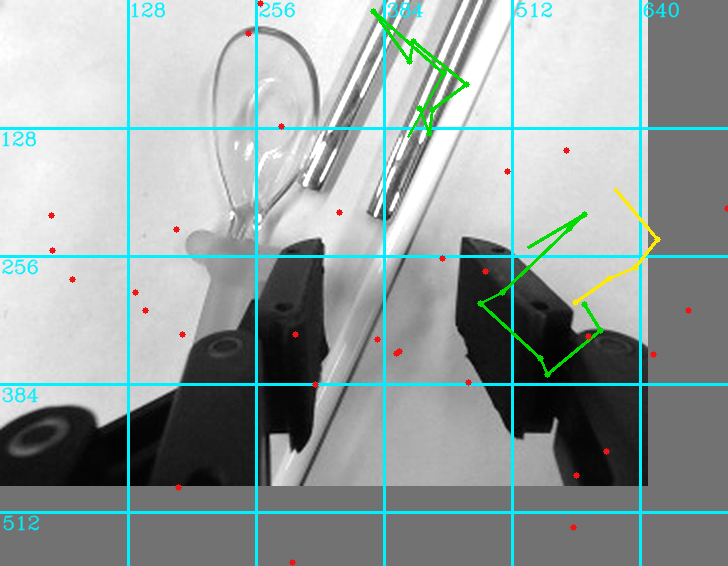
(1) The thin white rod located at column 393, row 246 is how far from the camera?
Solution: 12 cm from the camera.
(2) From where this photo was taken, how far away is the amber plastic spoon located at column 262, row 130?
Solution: Around 12 cm.
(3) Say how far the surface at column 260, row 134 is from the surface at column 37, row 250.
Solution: Just about 7 cm.
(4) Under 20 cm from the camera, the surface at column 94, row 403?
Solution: yes
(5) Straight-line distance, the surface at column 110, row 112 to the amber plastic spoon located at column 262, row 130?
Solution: The distance is about 4 cm.
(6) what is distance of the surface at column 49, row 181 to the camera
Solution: The camera is 13 cm from the surface at column 49, row 181.
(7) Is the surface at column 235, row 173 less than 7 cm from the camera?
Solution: no
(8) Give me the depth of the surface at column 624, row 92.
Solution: Approximately 11 cm.
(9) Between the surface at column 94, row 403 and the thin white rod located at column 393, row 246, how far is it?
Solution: They're about 10 cm apart.
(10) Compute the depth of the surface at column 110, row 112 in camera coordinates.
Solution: Its depth is about 12 cm.
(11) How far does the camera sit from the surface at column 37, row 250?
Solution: 13 cm, roughly.
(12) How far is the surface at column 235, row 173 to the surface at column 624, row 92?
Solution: ~11 cm
